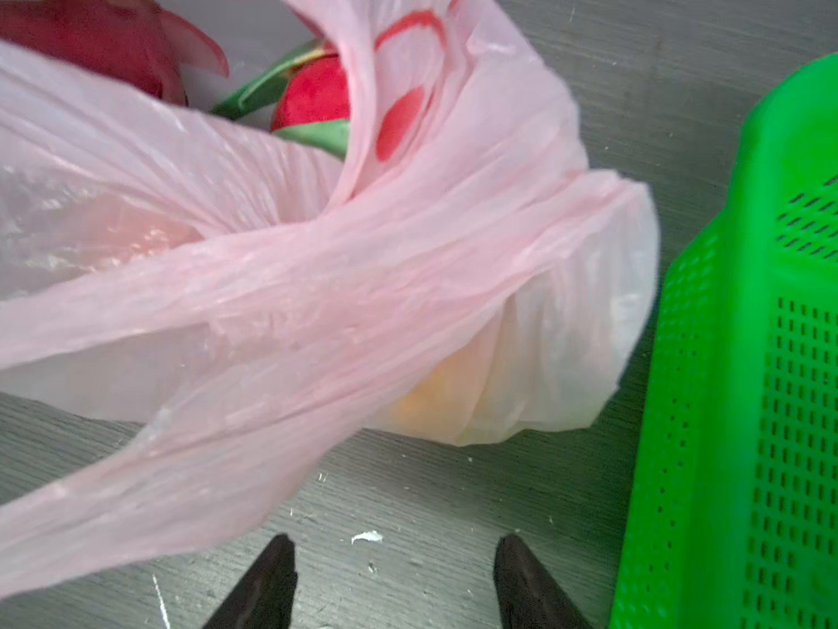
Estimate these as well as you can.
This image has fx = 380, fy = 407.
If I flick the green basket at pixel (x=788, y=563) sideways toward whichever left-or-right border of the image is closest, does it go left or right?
right
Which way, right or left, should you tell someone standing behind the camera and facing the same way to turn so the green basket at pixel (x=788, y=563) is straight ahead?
right
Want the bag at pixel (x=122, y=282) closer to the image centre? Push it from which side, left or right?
left
